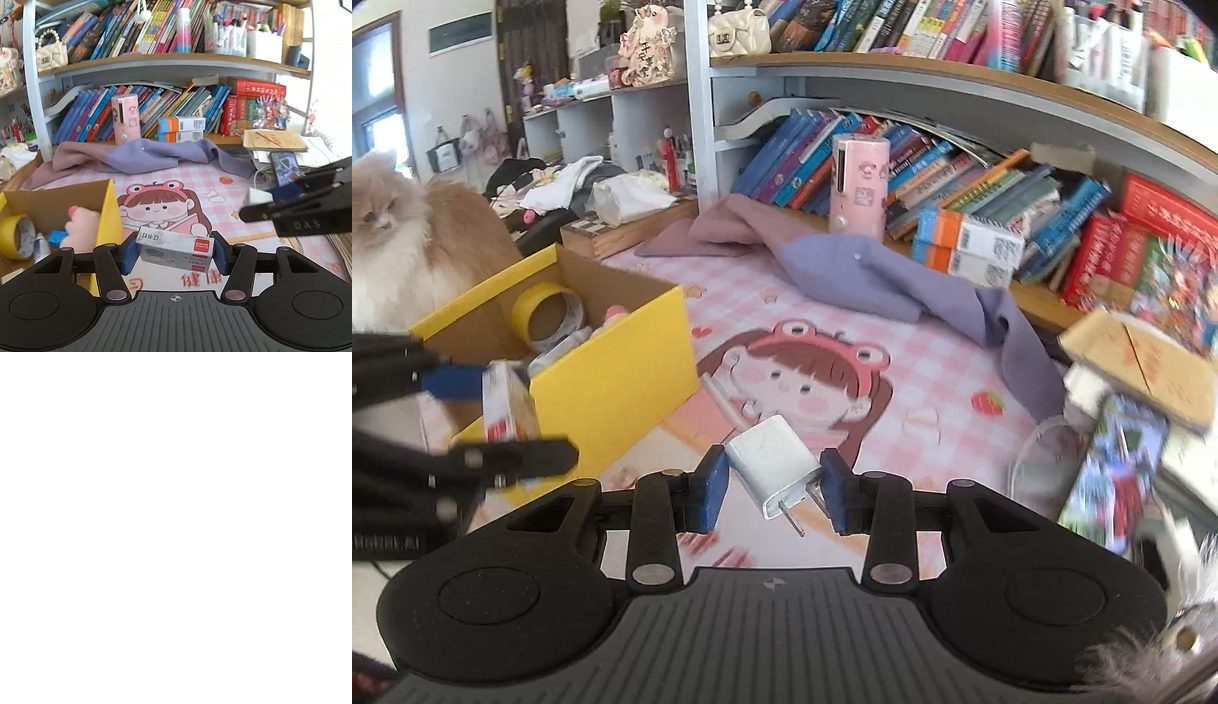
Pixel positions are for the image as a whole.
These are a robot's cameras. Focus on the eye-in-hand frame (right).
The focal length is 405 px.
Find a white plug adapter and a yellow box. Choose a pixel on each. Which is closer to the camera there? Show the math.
White plug adapter: pixel (777, 466), depth ≈ 12.9 cm
Yellow box: pixel (623, 374), depth ≈ 30.7 cm
Comparison: 12.9 < 30.7
Closer to the camera: white plug adapter
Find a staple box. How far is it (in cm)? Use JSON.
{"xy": [509, 412], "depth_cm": 13.8}
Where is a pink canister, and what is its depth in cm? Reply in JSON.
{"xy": [858, 185], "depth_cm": 51.1}
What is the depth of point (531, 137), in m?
1.255
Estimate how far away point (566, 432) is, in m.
0.275
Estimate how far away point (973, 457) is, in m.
0.325
